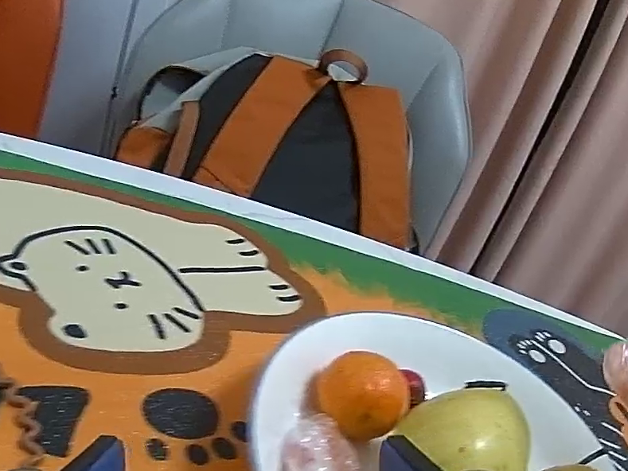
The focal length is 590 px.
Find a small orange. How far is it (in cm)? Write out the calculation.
Pixel: (364, 391)
Endpoints: (334, 420), (394, 364)
Span in the image = √((394 - 334)² + (420 - 364)²) = 82 px
Actual span ≈ 3.8 cm
Distance = focal length · actual span / span in the image = 590 · 3.8 / 82 = 27.3 cm
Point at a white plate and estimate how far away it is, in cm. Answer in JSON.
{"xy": [443, 355], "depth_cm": 31.7}
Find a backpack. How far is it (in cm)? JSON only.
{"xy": [267, 129], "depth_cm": 66.6}
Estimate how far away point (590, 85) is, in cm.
130.4
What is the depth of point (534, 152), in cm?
148.6
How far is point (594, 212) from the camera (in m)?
1.53
